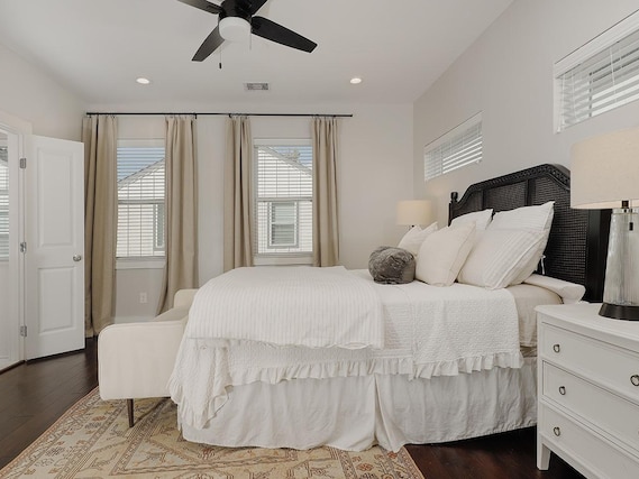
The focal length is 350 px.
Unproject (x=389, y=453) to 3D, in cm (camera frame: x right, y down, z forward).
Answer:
(35, 108, 176)

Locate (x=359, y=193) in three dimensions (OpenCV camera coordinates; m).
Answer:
(0.52, -0.60, 4.50)

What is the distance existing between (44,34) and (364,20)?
2.61 m

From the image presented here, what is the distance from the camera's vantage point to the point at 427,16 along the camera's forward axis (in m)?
2.67

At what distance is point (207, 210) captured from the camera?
435 centimetres

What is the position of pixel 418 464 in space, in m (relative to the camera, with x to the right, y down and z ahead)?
(0.48, 1.09, 1.68)

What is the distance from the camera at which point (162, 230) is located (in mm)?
4377

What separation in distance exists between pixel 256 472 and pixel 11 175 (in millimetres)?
3394

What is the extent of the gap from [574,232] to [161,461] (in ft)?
8.16

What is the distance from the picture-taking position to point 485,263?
1.96m

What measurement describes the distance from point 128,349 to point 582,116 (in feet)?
9.52

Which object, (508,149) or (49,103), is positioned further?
(49,103)

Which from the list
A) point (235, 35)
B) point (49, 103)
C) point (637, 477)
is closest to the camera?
point (637, 477)

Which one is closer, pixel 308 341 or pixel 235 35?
pixel 308 341

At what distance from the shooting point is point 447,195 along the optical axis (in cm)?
368

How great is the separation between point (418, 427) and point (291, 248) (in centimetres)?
294

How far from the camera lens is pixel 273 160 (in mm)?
4468

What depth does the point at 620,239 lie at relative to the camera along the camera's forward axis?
1407mm

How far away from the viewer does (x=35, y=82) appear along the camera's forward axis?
3337 mm

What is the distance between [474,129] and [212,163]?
2997 mm

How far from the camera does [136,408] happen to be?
87.4 inches

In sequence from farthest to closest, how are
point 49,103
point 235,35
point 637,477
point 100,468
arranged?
1. point 49,103
2. point 235,35
3. point 100,468
4. point 637,477

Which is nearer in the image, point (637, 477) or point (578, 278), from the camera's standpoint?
point (637, 477)
